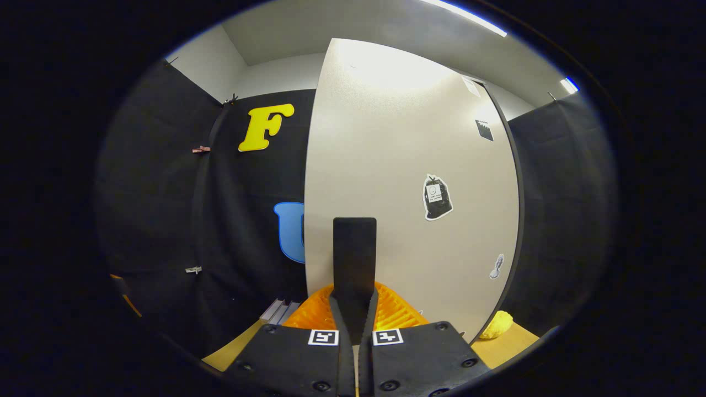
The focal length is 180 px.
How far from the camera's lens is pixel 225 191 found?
2.369 feet

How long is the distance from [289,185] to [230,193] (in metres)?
0.333

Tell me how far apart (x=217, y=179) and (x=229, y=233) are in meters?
0.333

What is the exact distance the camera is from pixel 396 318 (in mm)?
80

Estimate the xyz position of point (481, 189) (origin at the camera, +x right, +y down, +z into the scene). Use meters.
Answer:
(0.172, -0.021, 0.194)

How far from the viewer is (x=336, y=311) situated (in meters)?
0.093

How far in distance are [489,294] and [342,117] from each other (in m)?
0.372

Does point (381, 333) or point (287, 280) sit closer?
point (381, 333)

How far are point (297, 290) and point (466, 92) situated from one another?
986 millimetres

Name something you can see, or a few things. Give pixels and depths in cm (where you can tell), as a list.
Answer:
- pale cabinet door (397,137)
- dark upright door handle (354,259): 11.8 cm
- yellow tabletop (232,353)

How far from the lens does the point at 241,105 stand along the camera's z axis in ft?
2.540

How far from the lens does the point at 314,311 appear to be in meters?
0.092

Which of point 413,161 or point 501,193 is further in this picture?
point 501,193

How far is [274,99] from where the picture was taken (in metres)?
0.783

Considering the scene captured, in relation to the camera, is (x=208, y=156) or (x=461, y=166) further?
(x=208, y=156)

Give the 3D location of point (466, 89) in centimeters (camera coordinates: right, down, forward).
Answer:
(21.0, -24.0, 21.1)

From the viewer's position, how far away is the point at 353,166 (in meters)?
0.163

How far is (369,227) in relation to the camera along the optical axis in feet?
0.394
